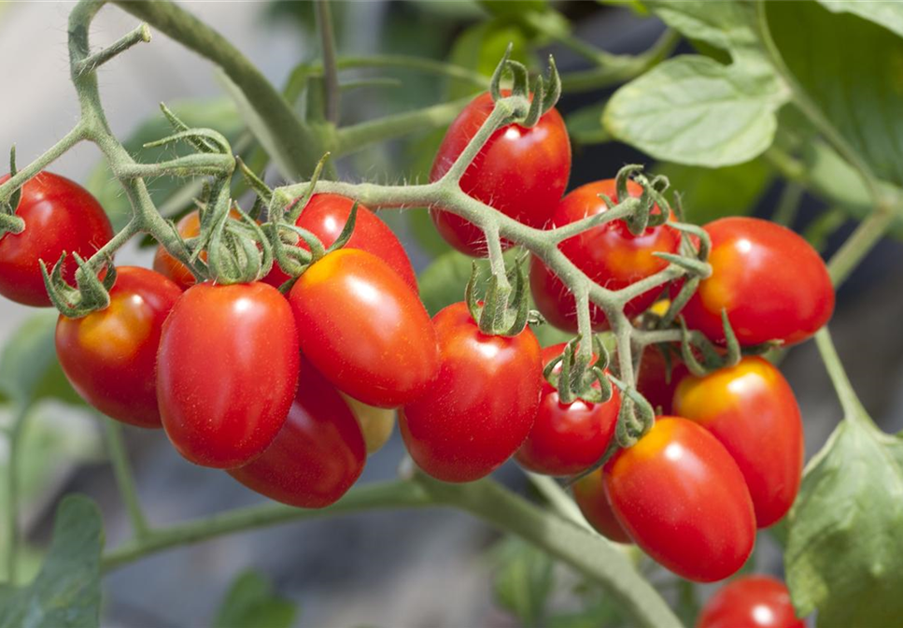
camera to the tomato located at [226, 372] distance pls Answer: 12.9 in.
How far away from the viewer does the curled sepal located at [83, 290] sit? Answer: 13.6 in.
Measure the tomato located at [226, 372] to the curled sepal located at [83, 290], straight line. Answer: 1.7 in.
Can you tell how far the surface at [191, 393] is from the camera? Answer: 12.9 in.
